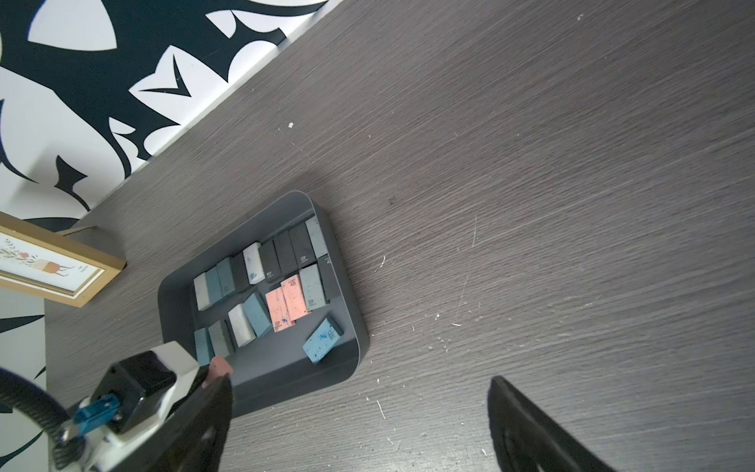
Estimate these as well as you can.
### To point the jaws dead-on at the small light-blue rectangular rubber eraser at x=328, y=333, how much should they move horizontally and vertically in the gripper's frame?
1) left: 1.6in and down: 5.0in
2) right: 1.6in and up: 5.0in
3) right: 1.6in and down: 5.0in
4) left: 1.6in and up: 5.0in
1) left: 1.6in and down: 5.0in

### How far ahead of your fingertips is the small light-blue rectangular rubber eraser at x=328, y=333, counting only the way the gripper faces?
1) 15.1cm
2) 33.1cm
1) 15.1cm

